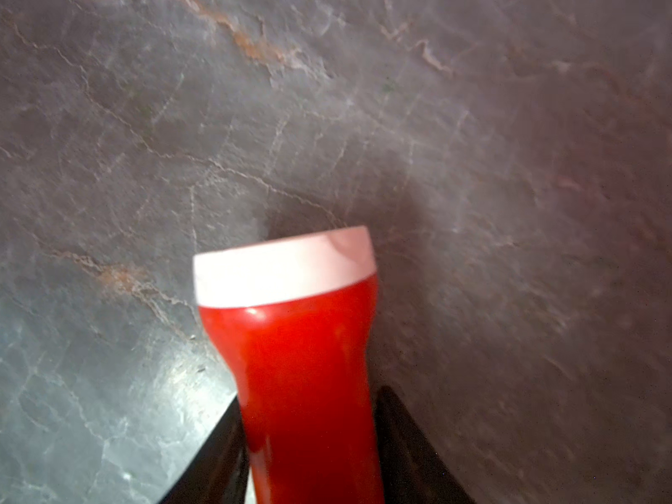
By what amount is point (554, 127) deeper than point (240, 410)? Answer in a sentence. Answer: That's about 2.6 centimetres.
